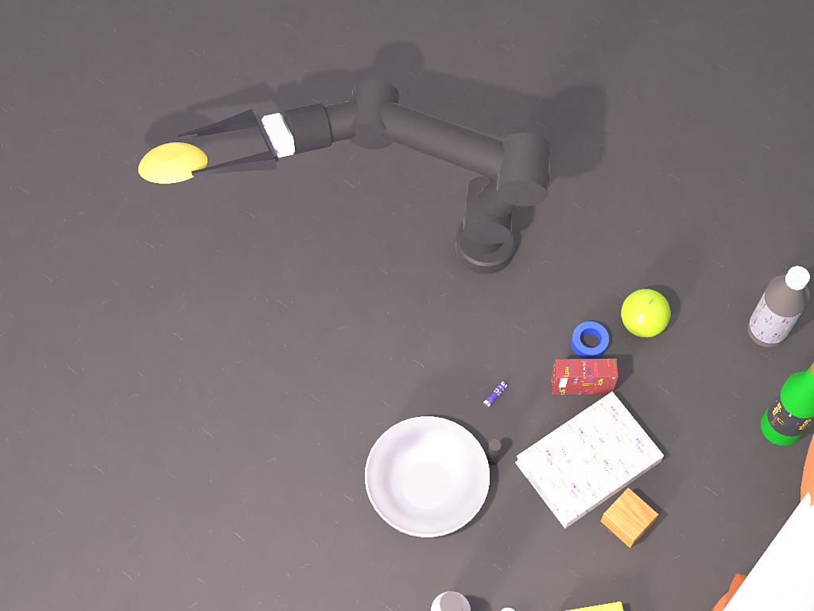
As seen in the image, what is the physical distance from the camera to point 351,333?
198.6 centimetres

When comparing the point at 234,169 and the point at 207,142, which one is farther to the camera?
the point at 207,142

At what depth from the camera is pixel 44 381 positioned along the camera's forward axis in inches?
77.08

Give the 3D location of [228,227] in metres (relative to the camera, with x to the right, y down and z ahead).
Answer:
(-0.278, -0.122, 2.064)

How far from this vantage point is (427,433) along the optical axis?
1895mm

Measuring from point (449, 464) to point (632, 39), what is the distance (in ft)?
2.63

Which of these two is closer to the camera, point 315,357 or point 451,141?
point 451,141

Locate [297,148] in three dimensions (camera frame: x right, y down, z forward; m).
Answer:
(-0.156, -0.225, 1.897)

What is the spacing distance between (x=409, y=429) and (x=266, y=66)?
0.69 meters

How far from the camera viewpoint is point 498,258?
6.555 ft

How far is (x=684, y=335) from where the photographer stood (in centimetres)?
198.0

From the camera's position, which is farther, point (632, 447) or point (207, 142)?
point (207, 142)

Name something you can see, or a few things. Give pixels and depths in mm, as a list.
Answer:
- bottle (780,308): 1857 mm

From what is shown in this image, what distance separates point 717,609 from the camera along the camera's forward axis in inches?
69.85

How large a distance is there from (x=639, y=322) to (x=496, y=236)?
0.797 feet

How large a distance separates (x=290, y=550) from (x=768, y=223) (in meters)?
0.89

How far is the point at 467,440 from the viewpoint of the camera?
6.159ft

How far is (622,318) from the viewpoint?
1.96 metres
